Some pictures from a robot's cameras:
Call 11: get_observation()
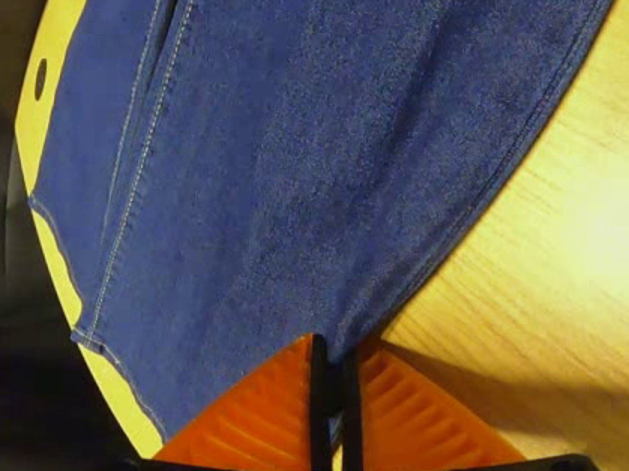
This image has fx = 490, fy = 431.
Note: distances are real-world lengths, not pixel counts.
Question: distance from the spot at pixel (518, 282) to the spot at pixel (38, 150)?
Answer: about 487 mm

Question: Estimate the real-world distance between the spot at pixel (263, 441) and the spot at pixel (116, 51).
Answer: about 246 mm

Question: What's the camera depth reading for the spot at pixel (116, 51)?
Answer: about 241 mm

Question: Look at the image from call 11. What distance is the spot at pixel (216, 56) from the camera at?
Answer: about 163 mm

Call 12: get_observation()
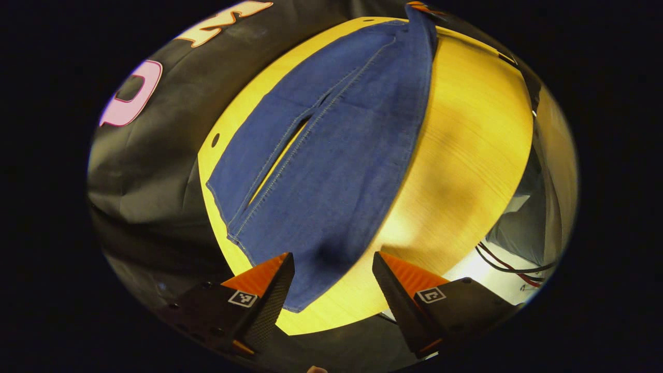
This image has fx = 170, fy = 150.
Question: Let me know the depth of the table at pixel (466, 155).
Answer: about 108 mm

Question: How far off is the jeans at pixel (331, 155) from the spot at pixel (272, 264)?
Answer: about 128 mm

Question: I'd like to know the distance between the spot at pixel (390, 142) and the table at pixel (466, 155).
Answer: about 75 mm

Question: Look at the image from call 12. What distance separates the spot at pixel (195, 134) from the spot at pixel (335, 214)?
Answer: about 596 mm

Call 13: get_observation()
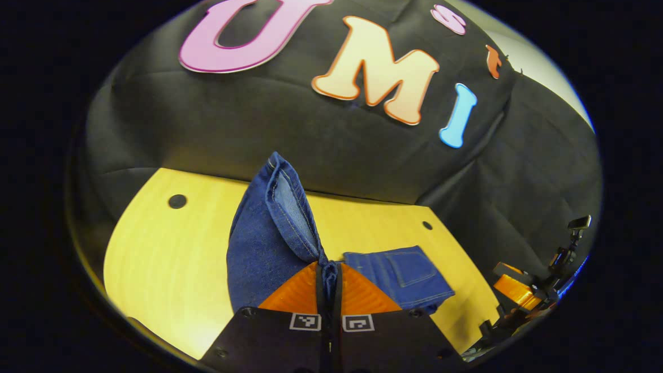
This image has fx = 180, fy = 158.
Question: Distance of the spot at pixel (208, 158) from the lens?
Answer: about 397 mm

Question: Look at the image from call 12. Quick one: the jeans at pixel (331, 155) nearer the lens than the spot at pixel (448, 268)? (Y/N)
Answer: N

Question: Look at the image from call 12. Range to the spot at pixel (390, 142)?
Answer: about 142 mm

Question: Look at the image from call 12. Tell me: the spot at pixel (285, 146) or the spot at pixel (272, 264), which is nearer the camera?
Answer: the spot at pixel (272, 264)

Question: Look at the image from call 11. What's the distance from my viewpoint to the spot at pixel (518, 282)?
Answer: about 101 mm

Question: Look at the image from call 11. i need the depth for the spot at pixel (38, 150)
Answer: about 438 mm

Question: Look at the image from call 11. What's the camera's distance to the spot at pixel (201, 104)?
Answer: about 172 mm

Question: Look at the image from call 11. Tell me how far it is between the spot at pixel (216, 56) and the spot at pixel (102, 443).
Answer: about 511 mm

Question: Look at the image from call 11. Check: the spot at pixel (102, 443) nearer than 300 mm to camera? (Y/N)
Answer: N

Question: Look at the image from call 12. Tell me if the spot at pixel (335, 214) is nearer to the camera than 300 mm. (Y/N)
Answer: Y

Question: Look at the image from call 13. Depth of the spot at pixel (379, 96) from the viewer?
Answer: about 386 mm

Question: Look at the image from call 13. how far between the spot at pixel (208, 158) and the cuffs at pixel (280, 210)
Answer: about 400 mm

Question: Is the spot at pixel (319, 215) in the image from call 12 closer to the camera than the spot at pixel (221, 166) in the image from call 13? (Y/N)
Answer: Y

